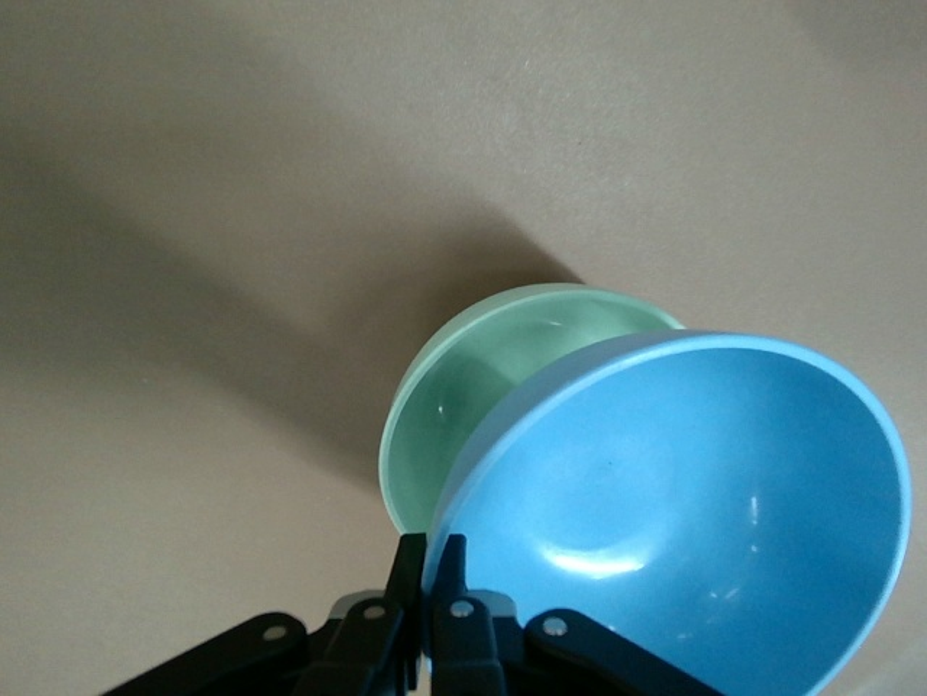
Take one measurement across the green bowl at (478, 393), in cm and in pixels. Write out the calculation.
Actual size ≈ 10.8 cm
Edges: (380, 473), (605, 291)
Apparent size = √((605 − 380)² + (473 − 291)²) = 289 px
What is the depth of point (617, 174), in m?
0.229
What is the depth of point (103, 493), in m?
0.246
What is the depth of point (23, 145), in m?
0.187
